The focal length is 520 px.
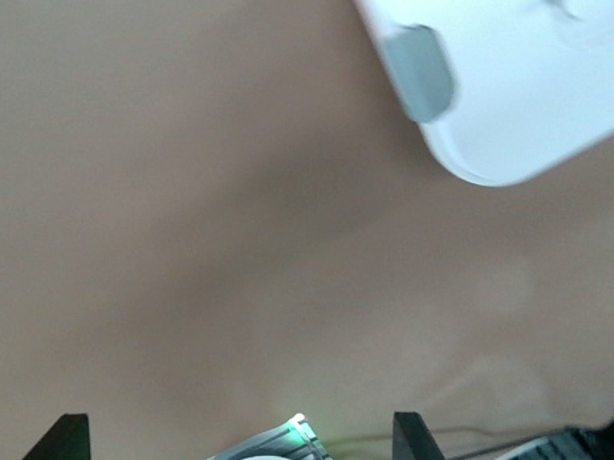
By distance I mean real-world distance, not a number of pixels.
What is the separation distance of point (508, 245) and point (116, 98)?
46.1cm

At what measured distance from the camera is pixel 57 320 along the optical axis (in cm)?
53.5

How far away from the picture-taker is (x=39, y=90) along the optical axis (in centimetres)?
43.3

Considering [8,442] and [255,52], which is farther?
[8,442]

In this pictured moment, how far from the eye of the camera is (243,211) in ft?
1.718

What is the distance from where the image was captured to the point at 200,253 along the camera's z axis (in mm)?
535

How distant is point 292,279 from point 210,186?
0.144m

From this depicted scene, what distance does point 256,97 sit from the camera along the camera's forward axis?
0.476 m

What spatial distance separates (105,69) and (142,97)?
0.126 ft

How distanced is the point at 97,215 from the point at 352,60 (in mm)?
286

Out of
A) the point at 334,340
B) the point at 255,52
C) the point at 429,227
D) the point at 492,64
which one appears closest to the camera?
the point at 492,64

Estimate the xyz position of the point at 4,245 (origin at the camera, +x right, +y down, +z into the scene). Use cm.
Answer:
(-29.8, 1.6, 48.6)

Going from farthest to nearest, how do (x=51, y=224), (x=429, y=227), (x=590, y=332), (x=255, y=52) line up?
(x=590, y=332)
(x=429, y=227)
(x=51, y=224)
(x=255, y=52)

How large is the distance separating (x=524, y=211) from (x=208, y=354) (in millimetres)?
399

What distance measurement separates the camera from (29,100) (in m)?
0.435

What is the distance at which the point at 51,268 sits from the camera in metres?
0.507

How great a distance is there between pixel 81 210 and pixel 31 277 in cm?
9.5

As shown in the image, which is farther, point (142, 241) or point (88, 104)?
point (142, 241)

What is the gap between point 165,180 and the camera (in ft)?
1.614

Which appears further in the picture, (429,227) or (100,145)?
(429,227)

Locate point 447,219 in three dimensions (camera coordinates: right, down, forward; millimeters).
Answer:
(155, -12, 581)

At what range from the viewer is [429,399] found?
71.1 centimetres

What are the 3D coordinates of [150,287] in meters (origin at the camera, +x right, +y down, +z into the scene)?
(-0.168, 0.061, 0.540)
